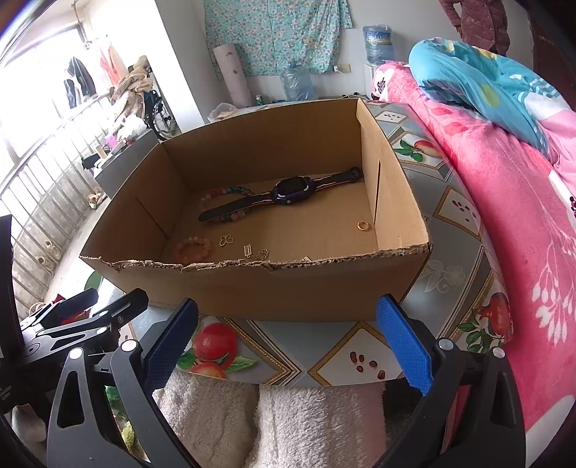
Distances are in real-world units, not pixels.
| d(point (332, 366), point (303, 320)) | 0.050 meters |
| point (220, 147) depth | 0.293 meters |
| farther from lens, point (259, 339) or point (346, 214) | point (346, 214) |
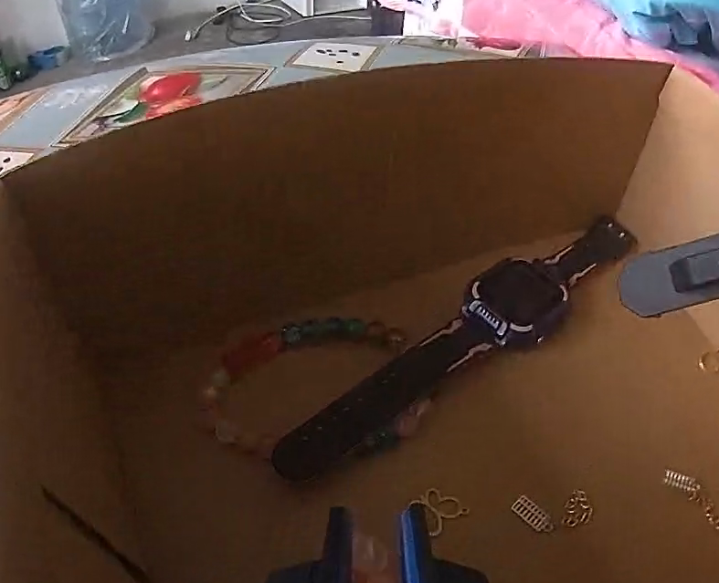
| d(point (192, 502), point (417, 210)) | 0.157 meters |
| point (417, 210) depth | 0.252 meters |
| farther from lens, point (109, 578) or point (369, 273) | point (369, 273) |
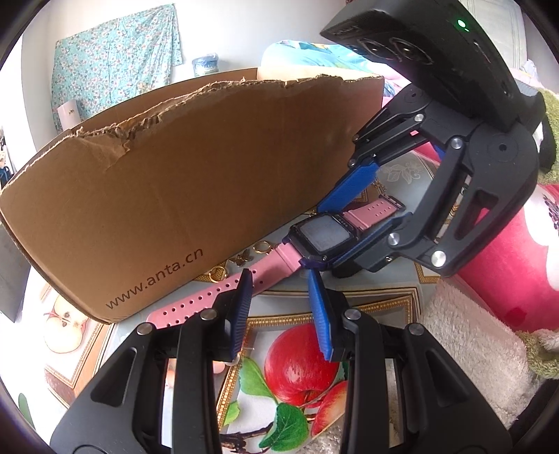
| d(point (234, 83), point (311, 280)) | 0.103 meters |
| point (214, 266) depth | 0.142 meters |
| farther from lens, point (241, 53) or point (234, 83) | point (241, 53) |
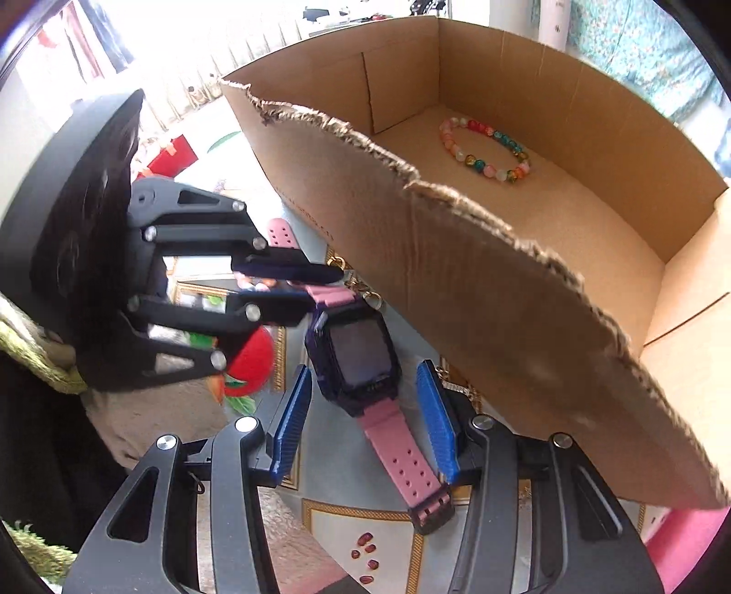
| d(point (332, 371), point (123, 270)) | 0.117 meters |
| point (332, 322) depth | 0.134 meters |
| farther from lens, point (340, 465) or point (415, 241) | point (340, 465) |
